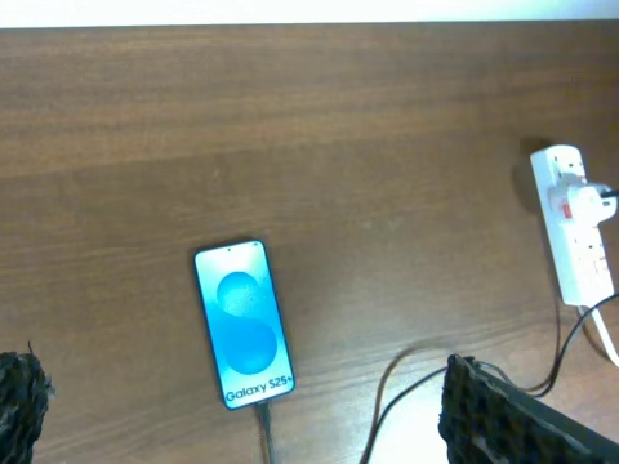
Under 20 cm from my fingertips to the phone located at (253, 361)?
nope

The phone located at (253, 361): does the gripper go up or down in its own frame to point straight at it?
down

